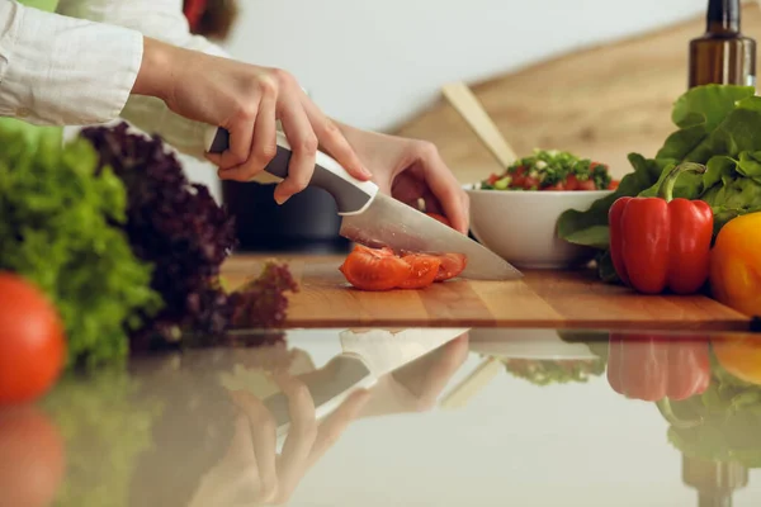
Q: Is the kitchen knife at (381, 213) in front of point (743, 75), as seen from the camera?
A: Yes
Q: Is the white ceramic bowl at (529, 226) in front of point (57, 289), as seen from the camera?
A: No
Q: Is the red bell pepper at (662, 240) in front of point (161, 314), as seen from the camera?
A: No
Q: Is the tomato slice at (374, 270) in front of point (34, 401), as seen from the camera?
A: No
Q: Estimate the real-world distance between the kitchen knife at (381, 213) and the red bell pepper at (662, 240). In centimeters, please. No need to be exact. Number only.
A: 26
